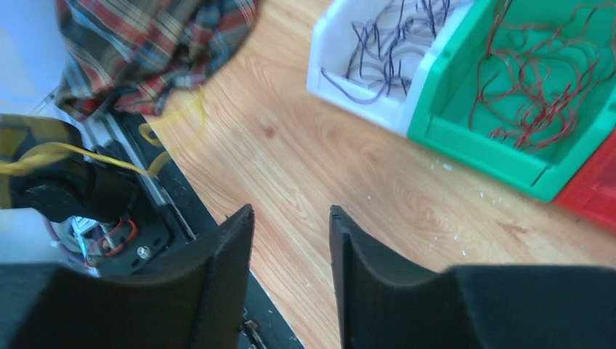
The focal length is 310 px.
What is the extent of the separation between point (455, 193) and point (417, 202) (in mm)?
35

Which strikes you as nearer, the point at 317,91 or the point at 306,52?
the point at 317,91

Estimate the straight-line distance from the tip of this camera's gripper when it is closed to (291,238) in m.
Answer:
0.177

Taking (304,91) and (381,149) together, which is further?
(304,91)

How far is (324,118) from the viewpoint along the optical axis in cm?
35.5

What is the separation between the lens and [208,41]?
0.417 metres

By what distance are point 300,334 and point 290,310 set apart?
23 mm

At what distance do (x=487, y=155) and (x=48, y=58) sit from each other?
0.655 m

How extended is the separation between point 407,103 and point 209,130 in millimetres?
251

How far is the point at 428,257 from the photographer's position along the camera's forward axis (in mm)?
273

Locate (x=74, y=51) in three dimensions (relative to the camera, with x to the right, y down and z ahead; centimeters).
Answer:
(-32.7, -17.1, 43.8)

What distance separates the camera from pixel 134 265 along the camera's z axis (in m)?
0.362

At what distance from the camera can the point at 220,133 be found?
1.305ft

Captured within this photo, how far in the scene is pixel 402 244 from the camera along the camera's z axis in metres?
0.284

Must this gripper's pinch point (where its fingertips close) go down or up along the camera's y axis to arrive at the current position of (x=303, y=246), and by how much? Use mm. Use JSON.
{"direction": "down", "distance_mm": 54}

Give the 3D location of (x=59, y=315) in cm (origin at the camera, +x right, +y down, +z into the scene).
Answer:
(-3.1, 1.8, 3.8)

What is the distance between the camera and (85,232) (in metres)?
0.413

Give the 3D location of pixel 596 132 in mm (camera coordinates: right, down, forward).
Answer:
(186, -26, 198)

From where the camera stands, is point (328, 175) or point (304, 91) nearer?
point (328, 175)

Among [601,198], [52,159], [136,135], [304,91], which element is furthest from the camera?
[136,135]

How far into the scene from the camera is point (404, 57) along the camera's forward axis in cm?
33.7

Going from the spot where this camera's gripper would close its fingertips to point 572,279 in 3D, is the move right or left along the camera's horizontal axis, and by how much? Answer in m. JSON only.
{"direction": "right", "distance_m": 0.034}

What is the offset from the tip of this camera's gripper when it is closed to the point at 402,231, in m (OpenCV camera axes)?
(0.096, 0.035, 0.138)

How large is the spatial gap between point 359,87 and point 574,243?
0.218 metres

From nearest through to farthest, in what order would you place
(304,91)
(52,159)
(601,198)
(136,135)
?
1. (601,198)
2. (52,159)
3. (304,91)
4. (136,135)

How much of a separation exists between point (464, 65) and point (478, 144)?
0.083 metres

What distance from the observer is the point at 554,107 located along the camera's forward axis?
0.875ft
